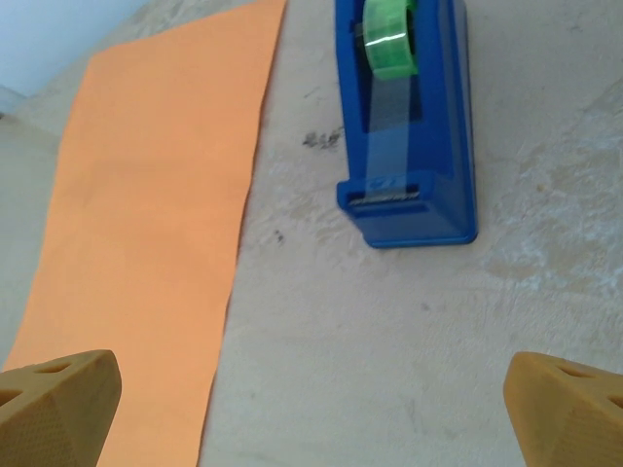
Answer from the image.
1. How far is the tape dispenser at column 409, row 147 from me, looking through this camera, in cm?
18.0 centimetres.
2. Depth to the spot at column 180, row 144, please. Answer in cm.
34.5 centimetres.
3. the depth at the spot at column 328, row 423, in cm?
22.0 centimetres.
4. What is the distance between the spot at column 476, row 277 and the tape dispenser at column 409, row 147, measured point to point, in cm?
7.8 centimetres.
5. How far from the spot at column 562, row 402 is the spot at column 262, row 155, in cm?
25.2 centimetres.
